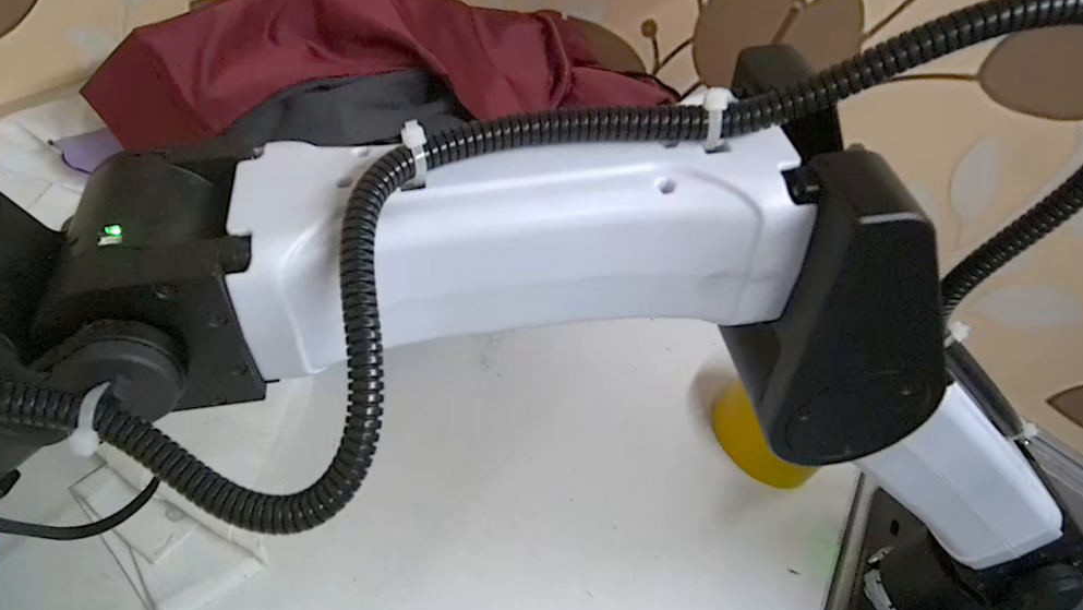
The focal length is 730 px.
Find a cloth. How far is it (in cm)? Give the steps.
Location: (332, 22)
Edges: (98, 66), (568, 24)
Size in the image = √((568 - 98)² + (66 - 24)²) = 472 px
Real size ≈ 41.7 cm
Distance = focal length · real size / size in the image = 730 · 41.7 / 472 = 64.5 cm
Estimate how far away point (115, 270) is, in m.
0.204
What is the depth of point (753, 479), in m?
0.558
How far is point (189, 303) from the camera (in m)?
0.201
